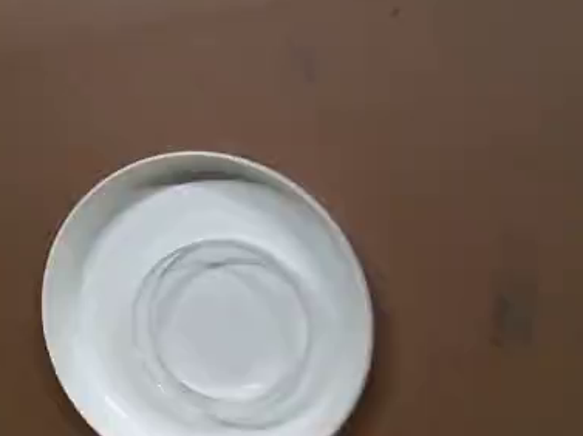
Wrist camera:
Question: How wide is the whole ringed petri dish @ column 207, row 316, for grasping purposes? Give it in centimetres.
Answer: approximately 10.3 cm

